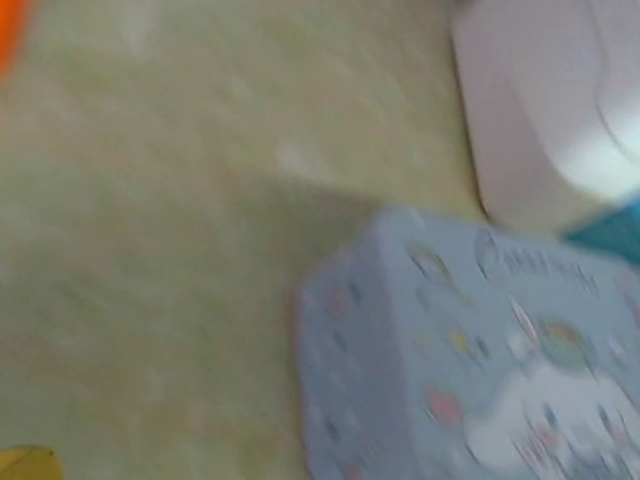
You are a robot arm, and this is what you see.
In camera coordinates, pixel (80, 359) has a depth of 9.2 in.
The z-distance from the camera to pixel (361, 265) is 9.6 in.
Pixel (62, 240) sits 9.9 in from the camera.
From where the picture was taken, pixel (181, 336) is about 10.2 in away.
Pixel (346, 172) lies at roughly 13.9 in from the camera.
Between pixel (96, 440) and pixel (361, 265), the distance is 4.4 in.
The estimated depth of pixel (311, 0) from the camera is 16.1 in.
